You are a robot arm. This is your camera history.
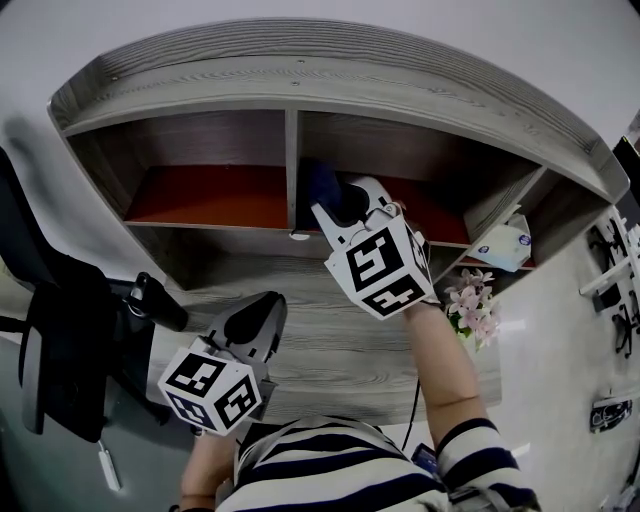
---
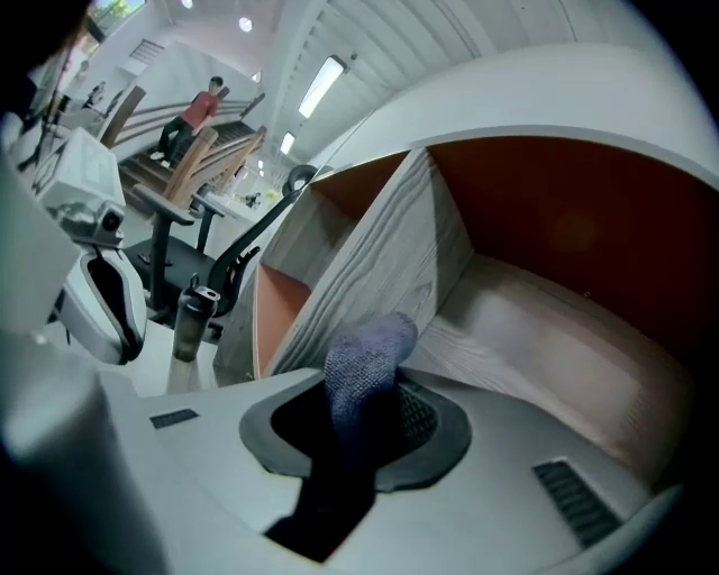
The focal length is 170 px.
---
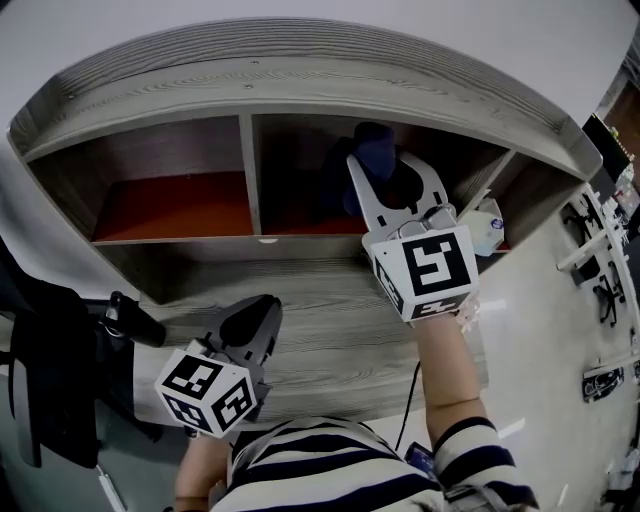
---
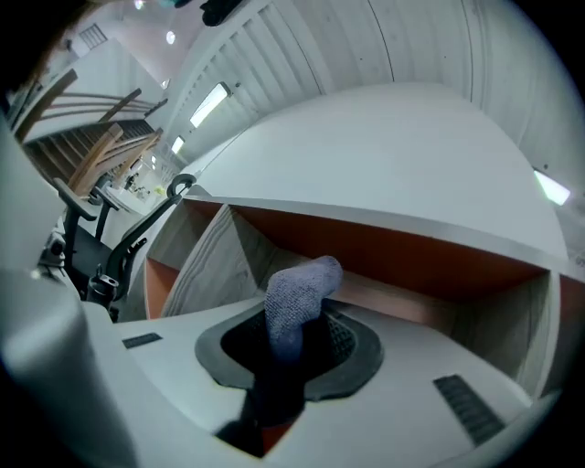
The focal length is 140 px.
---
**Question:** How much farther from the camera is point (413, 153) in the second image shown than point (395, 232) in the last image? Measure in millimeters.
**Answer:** 28 mm.

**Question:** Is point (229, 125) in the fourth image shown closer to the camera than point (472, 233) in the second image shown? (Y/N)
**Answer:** N.

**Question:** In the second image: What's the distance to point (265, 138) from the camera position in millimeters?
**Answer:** Approximately 2740 mm.

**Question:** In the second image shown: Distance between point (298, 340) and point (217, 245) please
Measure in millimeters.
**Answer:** Approximately 1198 mm.

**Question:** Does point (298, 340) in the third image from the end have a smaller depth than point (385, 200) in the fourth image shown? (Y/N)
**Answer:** Y.

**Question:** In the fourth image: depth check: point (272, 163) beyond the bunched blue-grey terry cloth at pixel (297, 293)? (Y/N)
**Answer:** Y.

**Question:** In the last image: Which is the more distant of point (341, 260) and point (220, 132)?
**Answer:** Point (220, 132).

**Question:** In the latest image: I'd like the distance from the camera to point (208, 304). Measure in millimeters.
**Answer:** Approximately 162 mm.

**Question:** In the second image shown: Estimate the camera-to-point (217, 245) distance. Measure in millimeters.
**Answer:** Approximately 874 mm.

